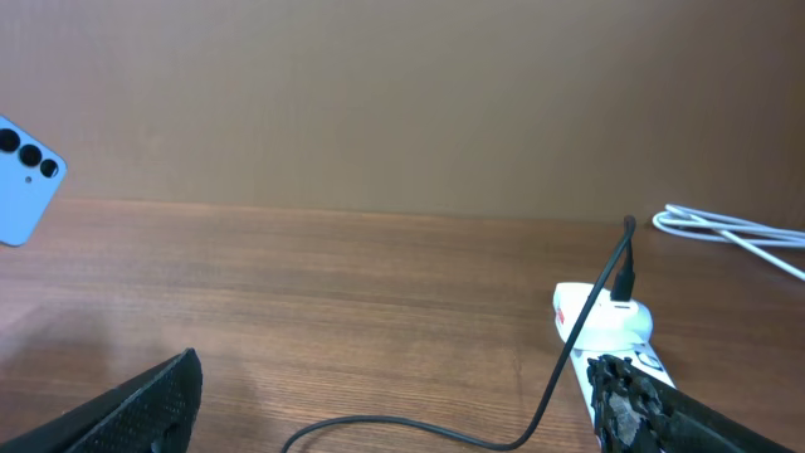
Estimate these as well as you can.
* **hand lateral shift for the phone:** left 0.246 m
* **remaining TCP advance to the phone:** 0.188 m
